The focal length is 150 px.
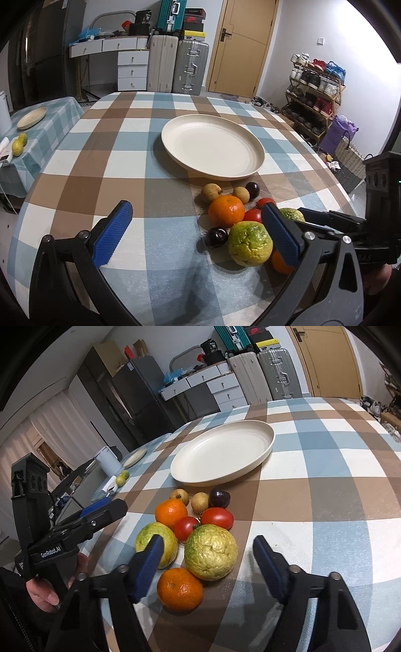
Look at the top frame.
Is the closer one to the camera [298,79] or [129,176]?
[129,176]

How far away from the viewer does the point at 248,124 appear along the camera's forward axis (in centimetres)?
48.5

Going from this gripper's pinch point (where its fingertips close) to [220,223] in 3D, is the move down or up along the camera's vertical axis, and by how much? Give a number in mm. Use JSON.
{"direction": "down", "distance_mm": 47}

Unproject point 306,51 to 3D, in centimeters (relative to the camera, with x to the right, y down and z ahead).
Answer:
(171.8, -166.2, 151.4)

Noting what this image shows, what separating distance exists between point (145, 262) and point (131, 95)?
0.557 metres

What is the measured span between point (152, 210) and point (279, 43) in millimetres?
3369

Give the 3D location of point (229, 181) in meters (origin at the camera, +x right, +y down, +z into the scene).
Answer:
(0.060, 0.045, 0.271)

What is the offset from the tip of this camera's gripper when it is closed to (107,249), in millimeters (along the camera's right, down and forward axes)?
(-50, 18, -65)

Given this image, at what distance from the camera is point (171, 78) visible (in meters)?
1.694

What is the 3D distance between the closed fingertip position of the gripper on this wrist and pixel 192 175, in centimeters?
13.7

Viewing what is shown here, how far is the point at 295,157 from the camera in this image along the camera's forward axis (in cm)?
38.7

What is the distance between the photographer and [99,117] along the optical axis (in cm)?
36.4

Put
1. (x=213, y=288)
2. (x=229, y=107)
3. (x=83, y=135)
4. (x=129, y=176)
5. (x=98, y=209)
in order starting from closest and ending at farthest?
(x=213, y=288), (x=98, y=209), (x=129, y=176), (x=83, y=135), (x=229, y=107)

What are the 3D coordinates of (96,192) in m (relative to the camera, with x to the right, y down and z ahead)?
(-0.153, 0.055, 0.197)

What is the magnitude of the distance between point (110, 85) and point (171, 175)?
100.82 inches

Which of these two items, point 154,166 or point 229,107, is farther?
point 229,107

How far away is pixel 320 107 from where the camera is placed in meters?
1.276

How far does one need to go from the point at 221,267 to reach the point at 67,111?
1.035m

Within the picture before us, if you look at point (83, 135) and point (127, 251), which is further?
point (83, 135)

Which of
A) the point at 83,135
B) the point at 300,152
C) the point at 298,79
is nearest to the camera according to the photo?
the point at 83,135

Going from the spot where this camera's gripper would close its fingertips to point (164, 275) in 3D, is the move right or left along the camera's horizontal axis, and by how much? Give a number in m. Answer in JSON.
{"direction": "left", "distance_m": 0.036}

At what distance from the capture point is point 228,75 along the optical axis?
2547 mm

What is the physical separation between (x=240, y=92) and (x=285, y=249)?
3200 mm

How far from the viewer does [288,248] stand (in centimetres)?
6.3

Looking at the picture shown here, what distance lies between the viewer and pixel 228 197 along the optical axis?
194 millimetres

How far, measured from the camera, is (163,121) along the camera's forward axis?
396 millimetres

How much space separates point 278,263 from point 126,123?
42.2 centimetres
